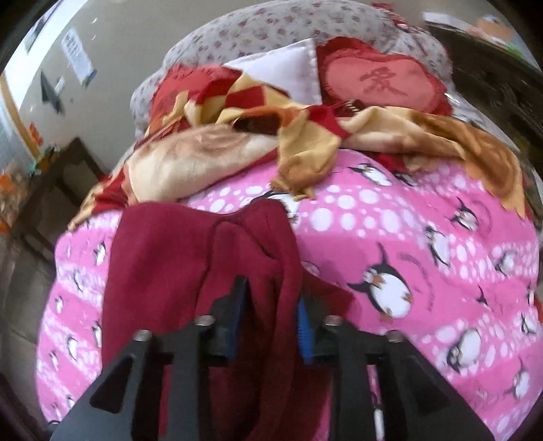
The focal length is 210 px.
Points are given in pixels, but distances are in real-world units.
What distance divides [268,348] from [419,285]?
0.13 metres

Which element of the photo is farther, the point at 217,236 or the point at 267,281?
the point at 217,236

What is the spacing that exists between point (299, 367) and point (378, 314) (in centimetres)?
7.8

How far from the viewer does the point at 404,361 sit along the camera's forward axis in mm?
51

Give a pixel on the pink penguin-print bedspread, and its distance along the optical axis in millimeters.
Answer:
(424, 258), 145 millimeters

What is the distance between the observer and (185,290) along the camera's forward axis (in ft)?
0.41

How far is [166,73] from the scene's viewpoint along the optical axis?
0.58 m

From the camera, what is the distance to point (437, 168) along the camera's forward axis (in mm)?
233

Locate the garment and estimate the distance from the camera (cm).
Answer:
(204, 258), 13.8 cm

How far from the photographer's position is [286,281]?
10.4cm

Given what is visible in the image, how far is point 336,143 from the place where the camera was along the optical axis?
21.6 cm

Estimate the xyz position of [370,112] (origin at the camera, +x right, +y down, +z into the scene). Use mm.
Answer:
(135, -159, 233)

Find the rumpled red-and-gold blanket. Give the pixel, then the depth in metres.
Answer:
(305, 136), 0.223 metres

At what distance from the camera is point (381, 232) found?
0.515ft

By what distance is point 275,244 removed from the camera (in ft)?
0.39

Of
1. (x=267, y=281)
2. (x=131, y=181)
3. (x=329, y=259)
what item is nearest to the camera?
(x=267, y=281)

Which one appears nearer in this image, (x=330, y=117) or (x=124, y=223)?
(x=124, y=223)

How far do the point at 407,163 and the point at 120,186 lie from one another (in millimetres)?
468

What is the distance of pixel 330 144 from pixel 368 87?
416 millimetres

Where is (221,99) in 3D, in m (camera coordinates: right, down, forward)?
(-0.094, -0.237, 0.326)
